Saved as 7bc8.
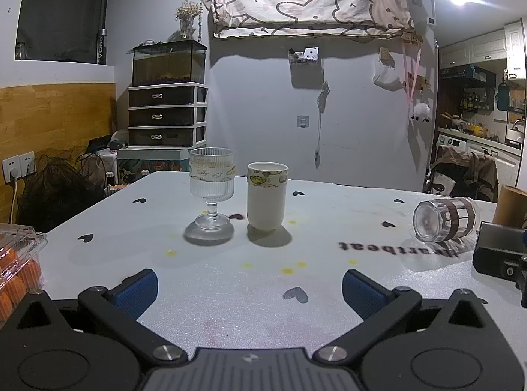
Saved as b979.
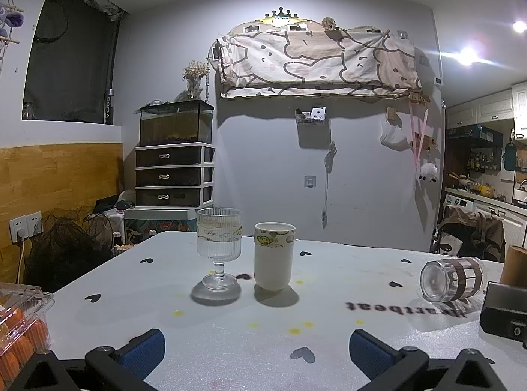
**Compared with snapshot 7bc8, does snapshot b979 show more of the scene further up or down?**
up

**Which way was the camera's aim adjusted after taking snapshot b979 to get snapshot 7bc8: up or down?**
down

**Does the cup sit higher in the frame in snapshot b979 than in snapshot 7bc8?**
no

